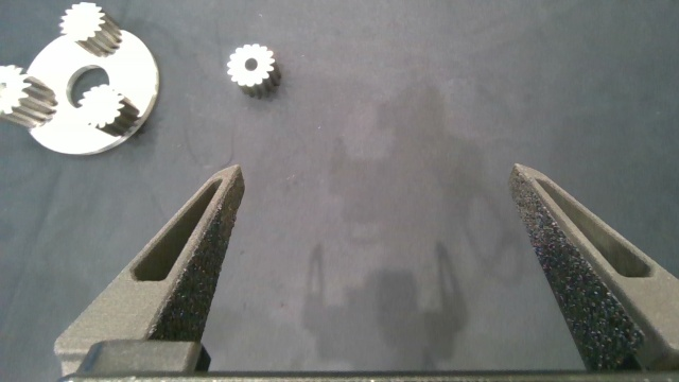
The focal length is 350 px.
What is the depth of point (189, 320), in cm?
8.2
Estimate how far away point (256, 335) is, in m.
0.29
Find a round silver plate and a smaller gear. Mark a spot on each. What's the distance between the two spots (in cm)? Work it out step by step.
Round silver plate: pixel (67, 134), depth: about 33.1 cm
Smaller gear: pixel (253, 72), depth: about 31.1 cm
Offset across the image: about 19.3 cm
Depth offset = 33.1 - 31.1 = 2.0 cm
Total distance = sqrt(offset across the image^2 + depth offset^2) = sqrt(19.3^2 + 2.0^2) = 19.4 cm
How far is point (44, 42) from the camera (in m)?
0.37
